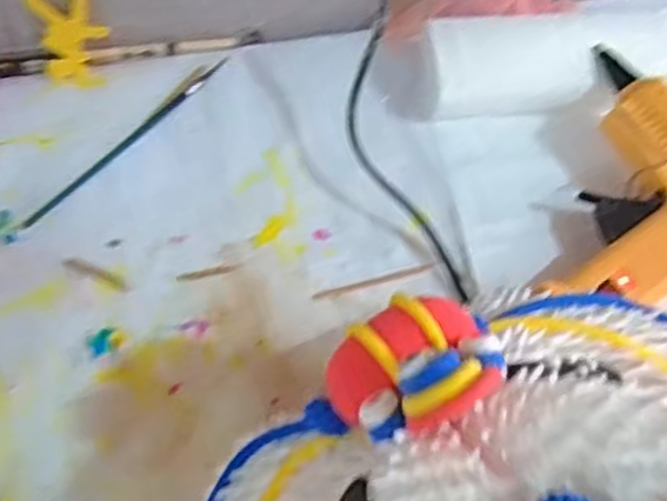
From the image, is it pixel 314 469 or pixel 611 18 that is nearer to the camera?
pixel 314 469

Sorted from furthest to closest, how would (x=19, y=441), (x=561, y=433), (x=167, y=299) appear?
1. (x=167, y=299)
2. (x=19, y=441)
3. (x=561, y=433)

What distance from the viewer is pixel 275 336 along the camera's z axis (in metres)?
0.394

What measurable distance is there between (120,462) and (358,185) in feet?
0.641

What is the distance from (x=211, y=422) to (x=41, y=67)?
24.4 centimetres

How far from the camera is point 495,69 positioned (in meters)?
0.456

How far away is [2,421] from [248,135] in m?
0.205

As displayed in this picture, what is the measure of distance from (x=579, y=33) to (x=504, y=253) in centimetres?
13.7

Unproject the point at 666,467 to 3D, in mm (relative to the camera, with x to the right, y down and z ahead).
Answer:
(84, 55, 212)

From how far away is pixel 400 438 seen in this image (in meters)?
0.238

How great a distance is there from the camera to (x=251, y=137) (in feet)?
1.502

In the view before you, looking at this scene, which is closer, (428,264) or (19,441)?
(19,441)

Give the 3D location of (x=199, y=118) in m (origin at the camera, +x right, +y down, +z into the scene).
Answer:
(-0.079, -0.078, 0.461)

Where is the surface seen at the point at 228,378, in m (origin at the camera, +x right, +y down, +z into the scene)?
(-0.051, 0.062, 0.381)

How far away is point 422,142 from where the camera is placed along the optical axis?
18.21 inches

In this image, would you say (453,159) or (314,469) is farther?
(453,159)

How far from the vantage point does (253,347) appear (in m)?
0.390

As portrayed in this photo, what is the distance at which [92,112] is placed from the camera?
0.461m

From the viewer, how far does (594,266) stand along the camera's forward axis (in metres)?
0.402

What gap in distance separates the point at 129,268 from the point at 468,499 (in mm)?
245

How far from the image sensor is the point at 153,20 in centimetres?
46.9

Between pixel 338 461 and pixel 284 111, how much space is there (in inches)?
9.82

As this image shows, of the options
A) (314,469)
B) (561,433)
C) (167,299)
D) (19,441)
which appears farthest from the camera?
(167,299)
